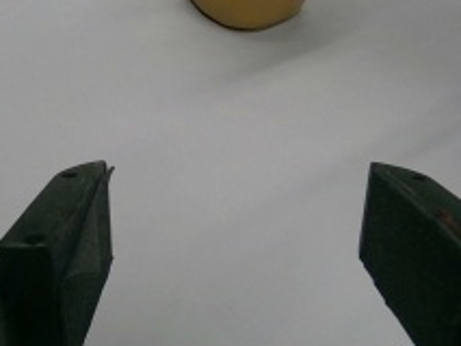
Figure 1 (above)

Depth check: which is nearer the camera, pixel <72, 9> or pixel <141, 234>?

Pixel <141, 234> is the nearer one.

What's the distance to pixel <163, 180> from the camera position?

Approximately 209 mm.

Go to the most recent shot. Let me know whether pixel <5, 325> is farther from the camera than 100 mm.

nope

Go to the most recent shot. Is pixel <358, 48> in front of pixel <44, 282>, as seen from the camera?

nope

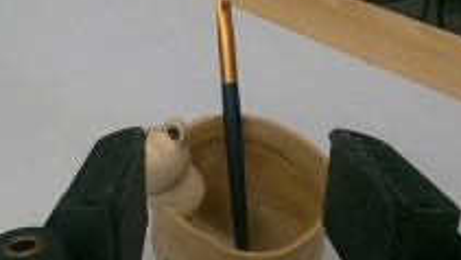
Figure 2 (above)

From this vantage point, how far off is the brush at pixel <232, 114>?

Somewhere near 197 mm.

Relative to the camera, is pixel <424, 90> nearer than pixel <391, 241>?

nope

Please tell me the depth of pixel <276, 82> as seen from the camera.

Pixel <276, 82> sits about 353 mm away.

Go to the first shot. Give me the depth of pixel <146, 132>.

The depth is 226 mm.

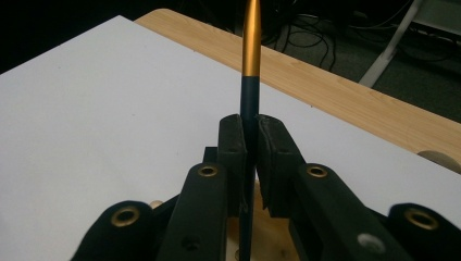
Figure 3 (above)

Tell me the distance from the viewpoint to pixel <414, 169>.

Approximately 236 mm.

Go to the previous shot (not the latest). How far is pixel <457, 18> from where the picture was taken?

About 1579 mm.

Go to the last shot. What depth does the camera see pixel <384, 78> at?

It's about 1342 mm away.

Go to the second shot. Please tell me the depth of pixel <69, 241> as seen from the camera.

Maybe 72 mm.

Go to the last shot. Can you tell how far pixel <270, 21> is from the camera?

Maybe 1548 mm.

